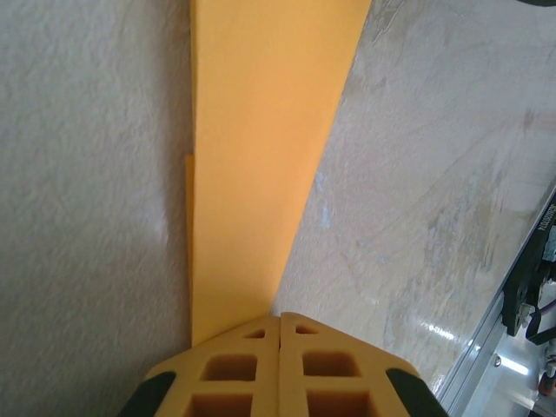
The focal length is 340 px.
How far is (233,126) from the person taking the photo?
6.5 cm

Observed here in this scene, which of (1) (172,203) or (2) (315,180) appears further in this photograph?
(2) (315,180)

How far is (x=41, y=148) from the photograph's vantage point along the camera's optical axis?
5.0 cm

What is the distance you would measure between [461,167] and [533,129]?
130mm

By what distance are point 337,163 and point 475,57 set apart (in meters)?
0.102

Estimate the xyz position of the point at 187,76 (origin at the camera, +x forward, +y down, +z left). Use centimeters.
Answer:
(6.3, -2.4, 1.6)

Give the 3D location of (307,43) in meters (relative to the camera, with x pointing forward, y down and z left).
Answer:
(0.071, -0.034, -0.007)

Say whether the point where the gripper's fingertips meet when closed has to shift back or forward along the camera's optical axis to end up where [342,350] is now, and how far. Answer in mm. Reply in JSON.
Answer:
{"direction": "back", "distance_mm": 23}

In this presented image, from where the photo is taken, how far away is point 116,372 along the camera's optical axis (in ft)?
0.217

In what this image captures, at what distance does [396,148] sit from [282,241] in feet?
0.203

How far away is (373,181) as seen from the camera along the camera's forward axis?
11.4 centimetres

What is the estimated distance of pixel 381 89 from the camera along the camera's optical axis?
10.6 centimetres

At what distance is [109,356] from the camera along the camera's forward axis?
0.065 meters

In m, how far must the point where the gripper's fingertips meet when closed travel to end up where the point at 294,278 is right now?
0.015

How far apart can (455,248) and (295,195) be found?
0.462ft

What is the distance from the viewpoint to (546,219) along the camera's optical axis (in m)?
0.331

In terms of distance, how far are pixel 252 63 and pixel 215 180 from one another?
0.023m

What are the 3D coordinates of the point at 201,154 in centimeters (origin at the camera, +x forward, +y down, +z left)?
(6.3, -1.0, 1.4)

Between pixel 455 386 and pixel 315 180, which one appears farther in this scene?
pixel 455 386

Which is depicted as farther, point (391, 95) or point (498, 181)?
point (498, 181)

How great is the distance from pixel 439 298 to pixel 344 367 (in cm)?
13.4

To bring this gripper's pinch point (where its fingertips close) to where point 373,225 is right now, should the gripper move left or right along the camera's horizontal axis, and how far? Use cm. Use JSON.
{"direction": "right", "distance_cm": 3.4}

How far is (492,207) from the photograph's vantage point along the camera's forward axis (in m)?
0.213

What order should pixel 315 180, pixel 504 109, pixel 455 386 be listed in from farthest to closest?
pixel 455 386 > pixel 504 109 > pixel 315 180

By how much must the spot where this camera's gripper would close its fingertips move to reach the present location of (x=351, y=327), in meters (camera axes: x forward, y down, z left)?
(0.031, 0.011, -0.028)

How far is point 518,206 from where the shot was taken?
259 mm

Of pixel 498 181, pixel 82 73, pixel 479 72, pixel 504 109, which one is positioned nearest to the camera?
pixel 82 73
